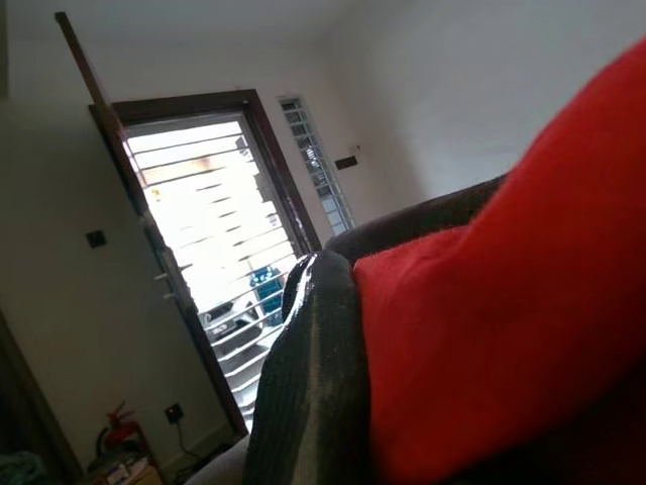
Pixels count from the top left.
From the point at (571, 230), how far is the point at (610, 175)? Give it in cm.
distance from the point at (571, 230) to the point at (610, 175) is roughly 1.1 cm

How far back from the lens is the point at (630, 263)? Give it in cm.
The distance between the camera and the point at (630, 263) comes out to 6.5 cm.

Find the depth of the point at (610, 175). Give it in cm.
Seen from the camera, the point at (610, 175) lies at a depth of 6.8 cm.

